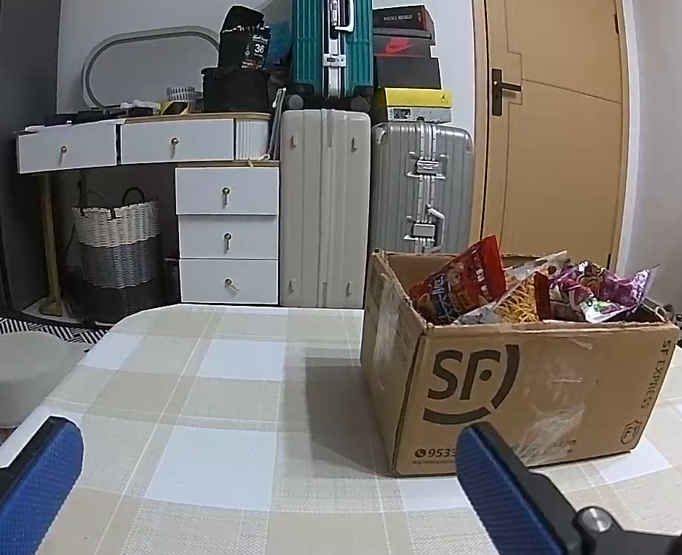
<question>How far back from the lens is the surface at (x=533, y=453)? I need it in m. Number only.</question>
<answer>0.27</answer>
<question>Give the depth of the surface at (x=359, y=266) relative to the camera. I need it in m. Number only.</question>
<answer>1.83</answer>
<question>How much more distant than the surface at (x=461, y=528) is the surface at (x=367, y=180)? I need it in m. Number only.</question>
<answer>1.50</answer>
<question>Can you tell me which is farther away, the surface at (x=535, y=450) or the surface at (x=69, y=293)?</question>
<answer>surface at (x=69, y=293)</answer>
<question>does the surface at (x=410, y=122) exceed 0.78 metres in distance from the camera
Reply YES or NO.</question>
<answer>YES</answer>
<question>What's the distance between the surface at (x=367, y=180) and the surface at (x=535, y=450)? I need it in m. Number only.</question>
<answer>1.54</answer>
